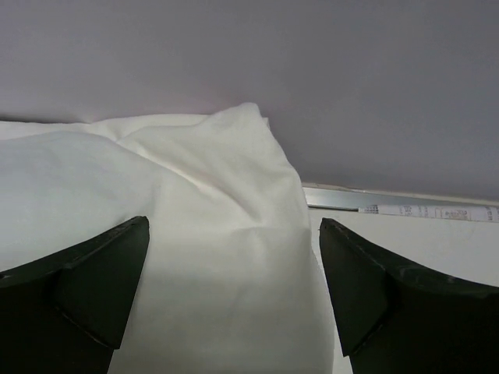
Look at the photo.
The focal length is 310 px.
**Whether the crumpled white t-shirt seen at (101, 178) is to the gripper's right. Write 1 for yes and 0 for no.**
0

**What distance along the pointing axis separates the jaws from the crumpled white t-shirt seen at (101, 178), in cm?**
4.7

